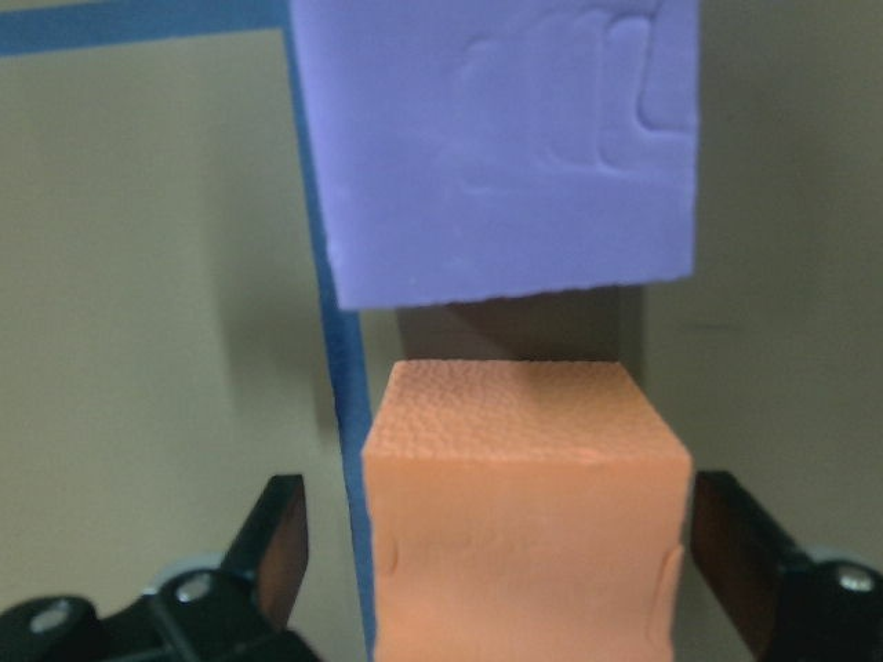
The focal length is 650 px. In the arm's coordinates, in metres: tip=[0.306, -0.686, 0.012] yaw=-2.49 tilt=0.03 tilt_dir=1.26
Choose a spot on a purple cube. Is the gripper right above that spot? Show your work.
Purple cube: at (497, 153)
Where the gripper would land: (499, 485)
Error right in the image ≈ -0.001 m
Error up in the image ≈ 0.078 m
Image right, in the arm's axes = (cos(yaw), sin(yaw)) = (cos(-2.49), sin(-2.49)) = (-0.795, -0.606)
Image up, in the arm's axes = (-sin(yaw), cos(yaw)) = (0.606, -0.795)
Move = error right × image right + error up × image up = -0.001 × (-0.795, -0.606) + 0.078 × (0.606, -0.795) = (0.048, -0.061) m
New position = tip + move = (0.306, -0.686) + (0.048, -0.061) = (0.354, -0.747) m
Distance to move = √(0.048² + (-0.061)²) = 0.078 m
Lined up (within 0.02 m)? 0.078 ≥ 0.02, so no
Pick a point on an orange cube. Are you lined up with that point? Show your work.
Orange cube: at (524, 512)
Where the gripper would land: (499, 485)
Error right in the image ≈ 0.005 m
Error up in the image ≈ 0.014 m (measured in the arm's xy plane; from this camera angle, the point appears below the landing spot)
Image right, in the arm's axes = (cos(yaw), sin(yaw)) = (cos(-2.49), sin(-2.49)) = (-0.795, -0.606)
Image up, in the arm's axes = (-sin(yaw), cos(yaw)) = (0.606, -0.795)
Move = error right × image right + error up × image up = 0.005 × (-0.795, -0.606) + 0.014 × (0.606, -0.795) = (0.005, -0.014) m
New position = tip + move = (0.306, -0.686) + (0.005, -0.014) = (0.311, -0.700) m
Distance to move = √(0.005² + (-0.014)²) = 0.015 m
Lined up (within 0.02 m)? 0.015 < 0.02, so yes
